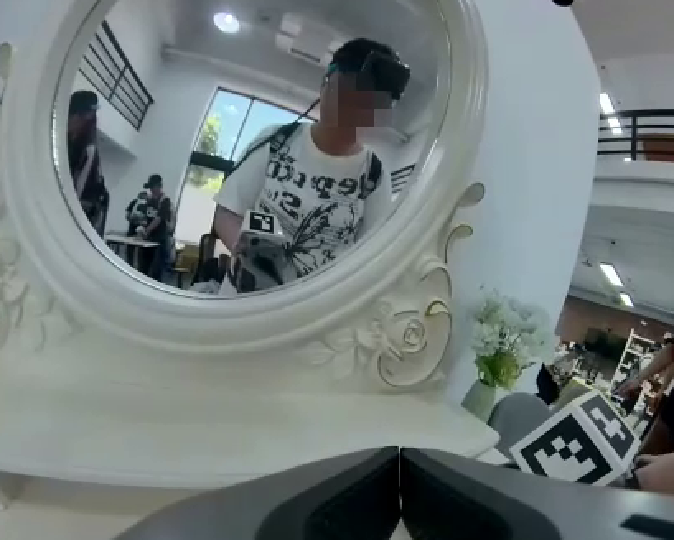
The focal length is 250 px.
Operator: How far does the point at <294, 348> sit from the point at <272, 277>? Answer in m. Number only.
Robot: 0.078
Operator: Of the point at <294, 348> and the point at <234, 501>, which one is farther from the camera?
Robot: point at <294, 348>
Operator: What's the z-distance of the point at <337, 246> from the camera? Answer in m. Number only.
Robot: 0.285
Operator: How far does the point at <394, 394> lie from the point of view of this shot? Answer in m. Number only.
Robot: 0.308
Operator: What's the distance from my viewpoint to the point at <203, 427>? Answer in m. Number only.
Robot: 0.195
Operator: What's the z-distance of the point at <272, 277> from the camera? Answer in m. Number only.
Robot: 0.268
